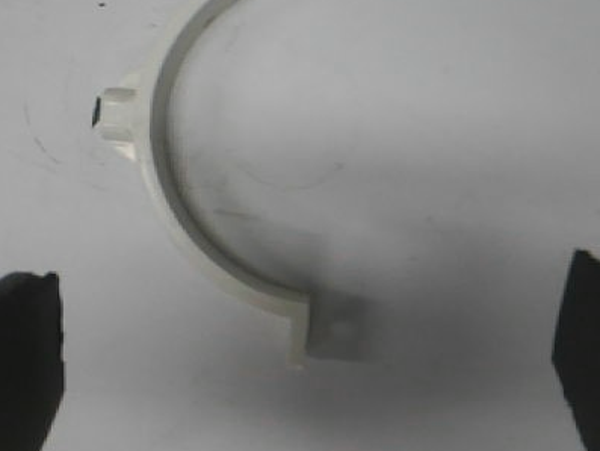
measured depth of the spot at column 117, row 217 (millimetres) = 261
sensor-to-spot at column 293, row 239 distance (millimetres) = 258
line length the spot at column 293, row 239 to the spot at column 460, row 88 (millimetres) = 78
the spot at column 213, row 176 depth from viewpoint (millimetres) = 259
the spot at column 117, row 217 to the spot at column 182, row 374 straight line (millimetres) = 59
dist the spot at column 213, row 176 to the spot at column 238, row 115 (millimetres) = 23
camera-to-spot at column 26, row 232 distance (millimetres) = 263
